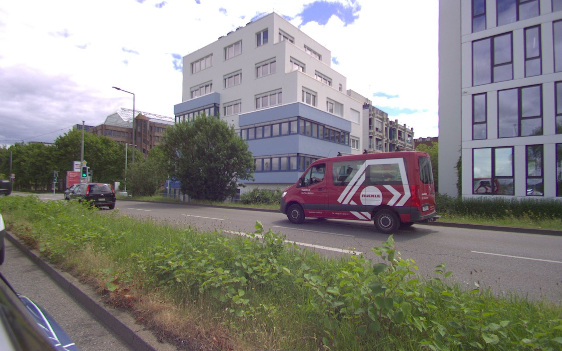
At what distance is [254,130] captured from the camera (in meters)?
33.5

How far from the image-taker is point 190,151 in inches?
763

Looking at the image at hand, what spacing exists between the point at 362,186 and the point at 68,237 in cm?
744

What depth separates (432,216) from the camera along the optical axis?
8248 mm

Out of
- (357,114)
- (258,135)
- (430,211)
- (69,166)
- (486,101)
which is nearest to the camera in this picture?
(430,211)

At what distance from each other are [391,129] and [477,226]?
6223 centimetres

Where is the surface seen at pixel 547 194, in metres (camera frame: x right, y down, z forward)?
(15.54, 1.11, 16.78)

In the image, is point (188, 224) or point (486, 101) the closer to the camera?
point (188, 224)

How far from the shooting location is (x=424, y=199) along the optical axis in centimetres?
762

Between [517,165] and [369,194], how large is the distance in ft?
49.1

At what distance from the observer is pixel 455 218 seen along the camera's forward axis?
23.6 feet

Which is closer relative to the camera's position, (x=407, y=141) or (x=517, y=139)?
(x=517, y=139)

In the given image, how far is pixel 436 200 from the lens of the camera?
7467 millimetres

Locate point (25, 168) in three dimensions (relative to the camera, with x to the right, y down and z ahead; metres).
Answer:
(-58.22, -1.30, 67.63)

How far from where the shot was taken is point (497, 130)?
60.3 feet

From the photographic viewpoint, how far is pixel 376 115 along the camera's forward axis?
5837 centimetres

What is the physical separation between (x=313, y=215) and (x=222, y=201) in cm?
1165

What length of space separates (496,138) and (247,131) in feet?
77.5

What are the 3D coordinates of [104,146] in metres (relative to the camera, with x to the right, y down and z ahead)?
(-39.43, -6.18, 66.95)

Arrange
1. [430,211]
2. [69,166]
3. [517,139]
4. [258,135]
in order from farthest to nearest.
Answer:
[69,166] → [258,135] → [517,139] → [430,211]

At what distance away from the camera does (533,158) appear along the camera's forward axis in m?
17.4

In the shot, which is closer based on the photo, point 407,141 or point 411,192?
point 411,192

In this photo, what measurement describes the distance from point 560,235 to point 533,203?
36.0 ft
